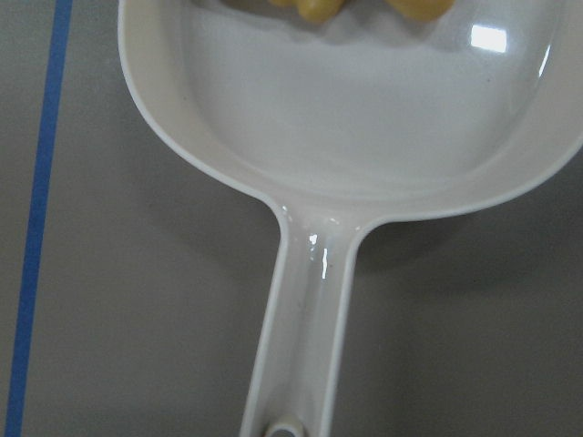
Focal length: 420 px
Is the camera more than 0.4 m away from the surface at (554, 69)?
no
What's the camera's distance to the surface at (259, 210) (meters)? Digits only.
0.231
Distance from the surface at (554, 69) to the surface at (569, 73) (meters)? Digits only.
0.010
How far off is the surface at (58, 325) from whoever took this picture (meters)? Digits only.
0.240
How far away does the surface at (569, 73) sit from the point where this was shot (meters)? Digits only.
0.203
Work out how far the surface at (566, 304) is from the camera's viewpoint. [meters] Digits only.
0.218
Give the depth of the surface at (65, 96) relative to the camera. [meters] Digits only.
0.242
